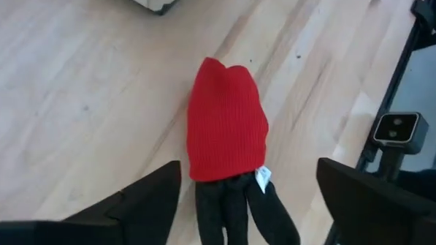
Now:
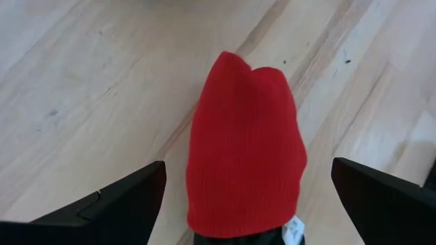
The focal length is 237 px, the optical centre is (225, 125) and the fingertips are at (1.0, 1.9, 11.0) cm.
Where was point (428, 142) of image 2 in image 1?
[366, 114]
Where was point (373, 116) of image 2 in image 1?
[321, 97]
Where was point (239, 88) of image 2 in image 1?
[217, 80]
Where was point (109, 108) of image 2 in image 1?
[125, 102]
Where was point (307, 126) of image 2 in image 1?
[271, 107]
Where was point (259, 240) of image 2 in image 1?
[240, 180]
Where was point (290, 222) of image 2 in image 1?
[260, 169]
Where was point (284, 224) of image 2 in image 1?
[256, 169]
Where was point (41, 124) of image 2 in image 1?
[78, 117]
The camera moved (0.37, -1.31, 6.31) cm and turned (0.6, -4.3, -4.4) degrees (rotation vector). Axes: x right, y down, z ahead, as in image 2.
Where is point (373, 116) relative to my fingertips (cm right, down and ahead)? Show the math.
Same point in image 1: (321, 97)
Lens distortion: small
Corrected for the turn = (321, 97) rotated by (-0.6, 4.3, 4.4) degrees = (344, 107)
Parallax in x = 344 - 373 = -29 px
Pixels from centre = 344 - 225 = 119 px
Depth = (focal length * move right - pixels from centre * move ahead) / parallax = (237 * 0.37 - 119 * 6.31) / (-29) = (87.69 - 750.89) / (-29) = -663.2 / (-29) = 22.9 cm
Right of the camera ≈ 14.5 cm
Down from the camera ≈ -0.9 cm
Offset = (right, down, depth) - fingertips = (14.5, -0.9, 22.9) - (1.0, 1.9, 11.0) = (13.5, -2.8, 11.9) cm
If I closed now, would that point be between the fingertips? no
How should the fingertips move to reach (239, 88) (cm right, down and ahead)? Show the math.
Same point in image 1: (217, 80)
Lens distortion: small
Corrected for the turn = (217, 80) rotated by (-0.6, 4.3, 4.4) degrees = (238, 83)
Parallax in y = 83 - 88 = -5 px, too small to triangulate
Estimated depth ≈ 12.2 cm
Right of the camera = (x - centre x) * depth / focal length = (239 - 225) * 12.2 / 237 = 0.7 cm
Down from the camera = (y - centre y) * depth / focal length = (88 - 125) * 12.2 / 237 = -1.9 cm
Offset = (right, down, depth) - fingertips = (0.7, -1.9, 12.2) - (1.0, 1.9, 11.0) = (-0.3, -3.8, 1.2) cm
If I closed now, would that point be between the fingertips? no
